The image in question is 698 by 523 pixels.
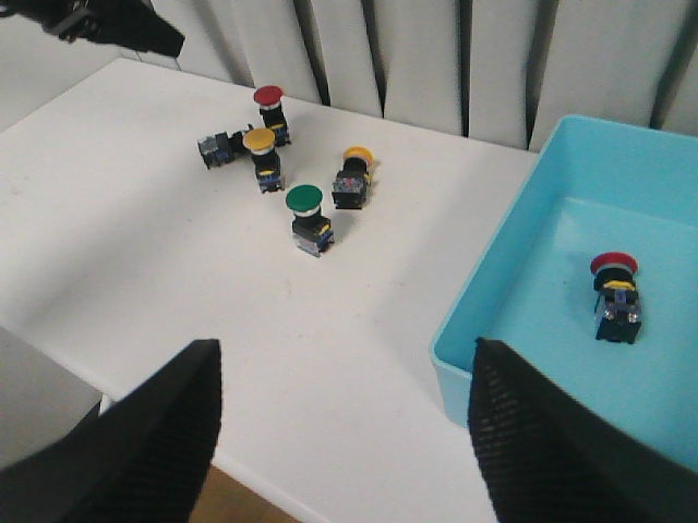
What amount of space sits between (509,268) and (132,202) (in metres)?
0.477

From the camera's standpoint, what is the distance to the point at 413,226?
0.602 metres

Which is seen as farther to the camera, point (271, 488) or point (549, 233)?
point (549, 233)

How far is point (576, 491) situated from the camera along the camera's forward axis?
7.0 centimetres

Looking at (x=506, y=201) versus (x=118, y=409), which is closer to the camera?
(x=118, y=409)

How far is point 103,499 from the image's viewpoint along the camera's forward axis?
0.203 ft

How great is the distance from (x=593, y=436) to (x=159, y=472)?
64mm

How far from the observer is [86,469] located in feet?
0.219

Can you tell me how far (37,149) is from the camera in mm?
808

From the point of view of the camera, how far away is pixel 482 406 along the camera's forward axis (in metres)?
0.108

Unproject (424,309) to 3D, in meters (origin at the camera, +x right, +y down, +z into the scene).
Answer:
(0.077, 0.060, 0.524)

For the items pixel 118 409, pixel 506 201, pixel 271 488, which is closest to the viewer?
pixel 118 409

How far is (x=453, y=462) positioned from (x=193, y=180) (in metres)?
0.478

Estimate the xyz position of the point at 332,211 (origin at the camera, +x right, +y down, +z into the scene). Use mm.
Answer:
(-16, -43, 633)

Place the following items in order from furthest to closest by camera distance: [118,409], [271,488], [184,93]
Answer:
[184,93] > [271,488] > [118,409]

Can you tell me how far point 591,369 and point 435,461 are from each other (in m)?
0.153

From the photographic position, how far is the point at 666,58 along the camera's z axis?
0.508 m

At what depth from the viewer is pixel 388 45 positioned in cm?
66.9

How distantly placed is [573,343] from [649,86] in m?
0.269

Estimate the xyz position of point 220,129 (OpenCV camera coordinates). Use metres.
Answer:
(-0.181, -0.174, 0.783)

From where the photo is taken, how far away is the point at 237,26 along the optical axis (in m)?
0.772

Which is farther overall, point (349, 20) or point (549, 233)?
point (349, 20)

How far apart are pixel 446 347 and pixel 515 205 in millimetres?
144
